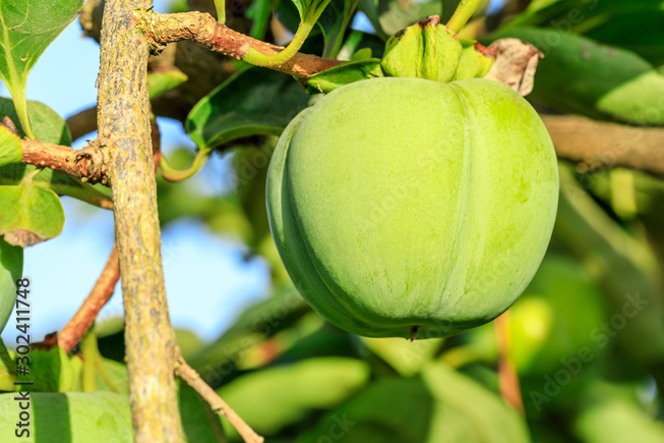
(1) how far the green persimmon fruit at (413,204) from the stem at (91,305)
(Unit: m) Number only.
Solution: 0.102
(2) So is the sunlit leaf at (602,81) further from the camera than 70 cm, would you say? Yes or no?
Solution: no
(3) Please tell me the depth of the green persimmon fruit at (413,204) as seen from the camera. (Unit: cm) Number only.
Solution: 27.5
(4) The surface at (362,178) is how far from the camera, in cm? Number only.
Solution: 27.5
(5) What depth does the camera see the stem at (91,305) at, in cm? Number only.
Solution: 32.9
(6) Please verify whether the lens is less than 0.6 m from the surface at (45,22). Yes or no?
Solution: yes
